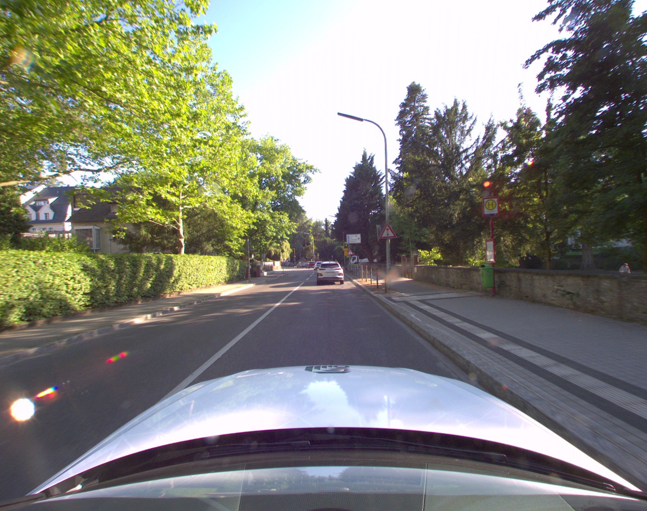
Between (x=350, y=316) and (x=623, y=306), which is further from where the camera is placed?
(x=350, y=316)

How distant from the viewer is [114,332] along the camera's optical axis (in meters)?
6.67

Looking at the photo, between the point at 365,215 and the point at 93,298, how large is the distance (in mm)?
34699

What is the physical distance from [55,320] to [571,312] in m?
12.9

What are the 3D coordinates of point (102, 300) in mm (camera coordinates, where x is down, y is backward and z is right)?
(1507, -9189, -7478)

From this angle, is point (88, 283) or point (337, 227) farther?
point (337, 227)

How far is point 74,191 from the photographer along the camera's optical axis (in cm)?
1026

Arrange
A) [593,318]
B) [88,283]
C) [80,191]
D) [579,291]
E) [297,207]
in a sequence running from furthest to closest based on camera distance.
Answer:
[297,207]
[80,191]
[88,283]
[579,291]
[593,318]

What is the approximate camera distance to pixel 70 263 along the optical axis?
26.2ft

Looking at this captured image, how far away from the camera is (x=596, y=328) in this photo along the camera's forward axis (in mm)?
4569

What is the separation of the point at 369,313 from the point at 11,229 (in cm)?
2650

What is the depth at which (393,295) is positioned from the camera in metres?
10.4

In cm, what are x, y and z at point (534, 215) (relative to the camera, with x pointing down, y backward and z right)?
(-155, -1085, 838)

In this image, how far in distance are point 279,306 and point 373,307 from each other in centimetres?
316

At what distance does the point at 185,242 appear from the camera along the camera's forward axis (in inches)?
858

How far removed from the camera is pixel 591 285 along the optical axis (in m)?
5.57

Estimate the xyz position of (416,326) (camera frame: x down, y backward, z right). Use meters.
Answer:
(1.53, -5.91, 2.04)

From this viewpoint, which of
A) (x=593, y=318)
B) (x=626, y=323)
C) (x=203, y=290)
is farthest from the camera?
(x=203, y=290)

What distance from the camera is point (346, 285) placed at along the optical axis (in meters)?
17.2

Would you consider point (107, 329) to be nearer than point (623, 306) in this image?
No

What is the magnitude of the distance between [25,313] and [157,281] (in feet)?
17.1

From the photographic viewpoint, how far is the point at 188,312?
898cm

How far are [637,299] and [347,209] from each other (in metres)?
37.2
